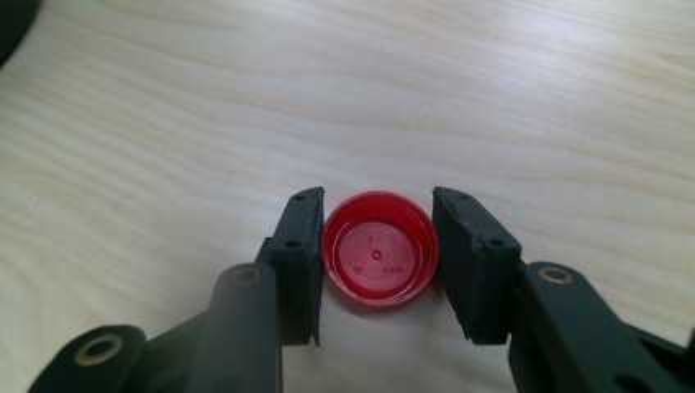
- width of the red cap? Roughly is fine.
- 0.03 metres
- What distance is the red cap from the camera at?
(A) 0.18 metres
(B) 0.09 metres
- (B)
